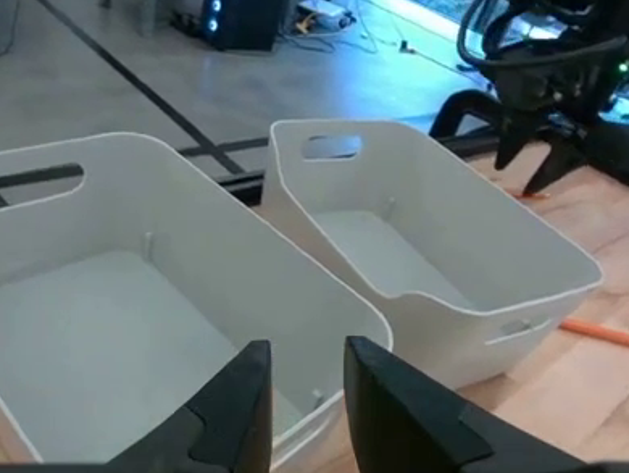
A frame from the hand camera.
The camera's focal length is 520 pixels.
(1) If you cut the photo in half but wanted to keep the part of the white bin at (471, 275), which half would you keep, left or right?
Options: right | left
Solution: right
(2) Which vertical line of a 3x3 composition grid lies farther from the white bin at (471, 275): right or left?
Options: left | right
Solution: left
